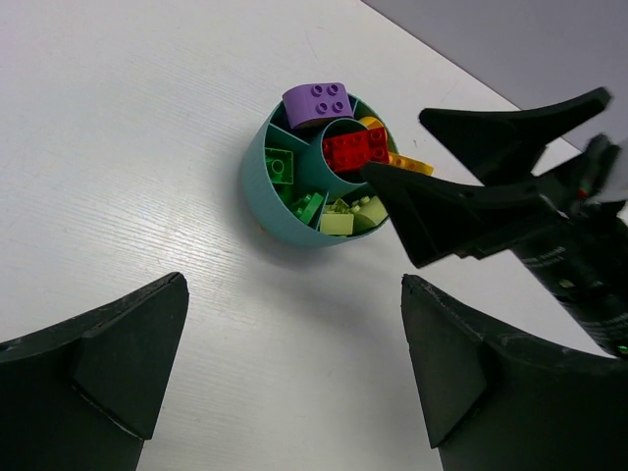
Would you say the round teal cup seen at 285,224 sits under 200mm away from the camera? No.
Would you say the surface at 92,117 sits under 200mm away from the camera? No.
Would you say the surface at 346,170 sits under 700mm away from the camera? Yes.
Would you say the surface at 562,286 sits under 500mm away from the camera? Yes.
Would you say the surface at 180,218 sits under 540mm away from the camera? Yes.
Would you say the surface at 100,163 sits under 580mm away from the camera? Yes.
